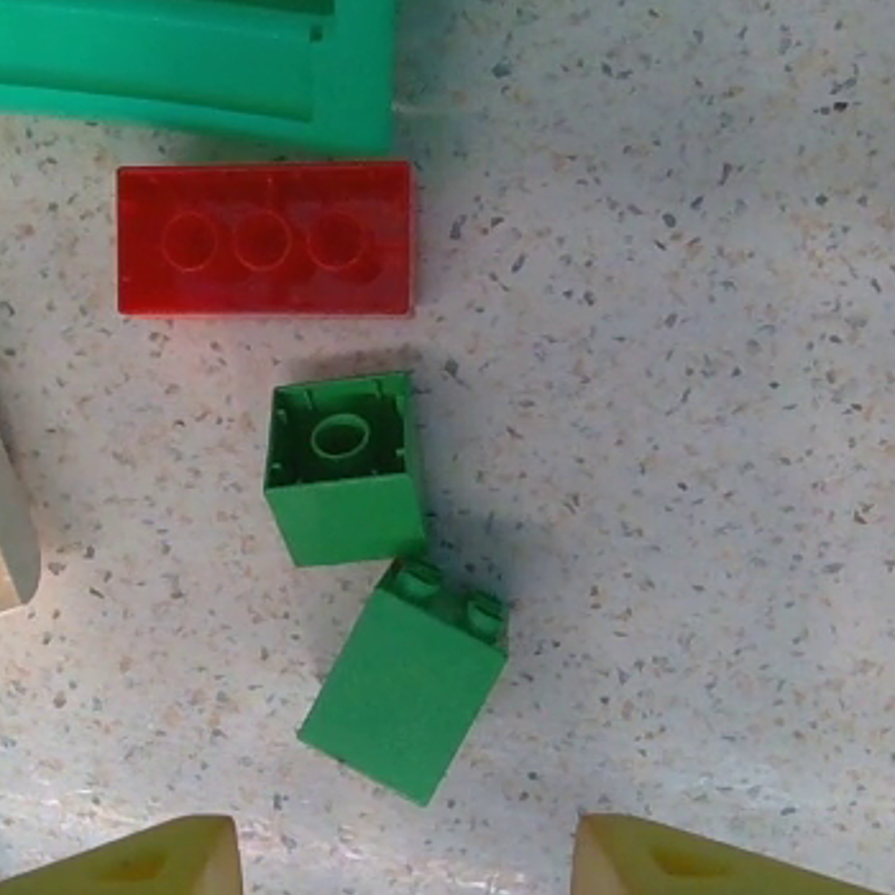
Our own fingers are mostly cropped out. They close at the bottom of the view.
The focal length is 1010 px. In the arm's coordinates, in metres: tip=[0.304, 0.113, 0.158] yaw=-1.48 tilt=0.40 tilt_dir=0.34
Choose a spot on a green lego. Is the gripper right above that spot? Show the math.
Green lego: pixel (423, 661)
Where the gripper would land: (460, 619)
Error right in the image ≈ -0.008 m
Error up in the image ≈ -0.008 m
Image right, in the arm's axes = (cos(yaw), sin(yaw)) = (cos(-1.48), sin(-1.48)) = (0.091, -0.996)
Image up, in the arm's axes = (-sin(yaw), cos(yaw)) = (0.996, 0.091)
Move = error right × image right + error up × image up = -0.008 × (0.091, -0.996) + (-0.008) × (0.996, 0.091) = (-0.009, 0.007) m
Target = tip + move = (0.304, 0.113) + (-0.009, 0.007) = (0.295, 0.120) m
Distance to move = √((-0.009)² + 0.007²) = 0.011 m
Lined up (within 0.02 m)? 0.011 < 0.02, so yes
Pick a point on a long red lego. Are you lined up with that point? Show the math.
Long red lego: pixel (236, 239)
Where the gripper would land: (460, 619)
Error right in the image ≈ -0.048 m
Error up in the image ≈ 0.082 m
Image right, in the arm's axes = (cos(yaw), sin(yaw)) = (cos(-1.48), sin(-1.48)) = (0.091, -0.996)
Image up, in the arm's axes = (-sin(yaw), cos(yaw)) = (0.996, 0.091)
Move = error right × image right + error up × image up = -0.048 × (0.091, -0.996) + 0.082 × (0.996, 0.091) = (0.077, 0.055) m
Target = tip + move = (0.304, 0.113) + (0.077, 0.055) = (0.381, 0.168) m
Distance to move = √(0.077² + 0.055²) = 0.095 m
Lined up (within 0.02 m)? 0.095 ≥ 0.02, so no
